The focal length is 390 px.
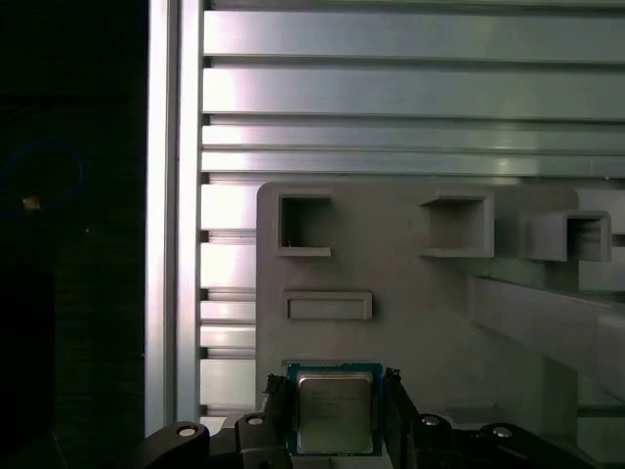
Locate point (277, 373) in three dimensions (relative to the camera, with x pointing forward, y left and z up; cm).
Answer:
(25.6, 2.3, -8.9)

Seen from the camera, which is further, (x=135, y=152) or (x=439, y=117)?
(x=135, y=152)

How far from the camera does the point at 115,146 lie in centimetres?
110.9

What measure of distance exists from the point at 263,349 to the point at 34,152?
119.4 cm

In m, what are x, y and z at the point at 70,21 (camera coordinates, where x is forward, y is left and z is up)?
(1.108, 0.703, 0.630)

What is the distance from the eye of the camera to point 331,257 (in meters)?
0.257

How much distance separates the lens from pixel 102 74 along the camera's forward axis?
110.8 cm

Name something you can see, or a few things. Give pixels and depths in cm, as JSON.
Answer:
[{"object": "cpu", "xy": [332, 413], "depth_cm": 14.4}]

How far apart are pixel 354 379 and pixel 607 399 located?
23.5cm

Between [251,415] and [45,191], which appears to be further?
[45,191]

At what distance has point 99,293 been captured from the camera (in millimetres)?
1104

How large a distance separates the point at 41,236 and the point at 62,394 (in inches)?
18.04

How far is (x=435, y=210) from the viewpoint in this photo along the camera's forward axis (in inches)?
10.12

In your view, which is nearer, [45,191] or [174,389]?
[174,389]

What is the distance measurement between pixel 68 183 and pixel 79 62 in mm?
353

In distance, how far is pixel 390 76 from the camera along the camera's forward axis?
26.4 centimetres

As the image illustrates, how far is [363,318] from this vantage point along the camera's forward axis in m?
0.247

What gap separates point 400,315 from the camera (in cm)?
25.7
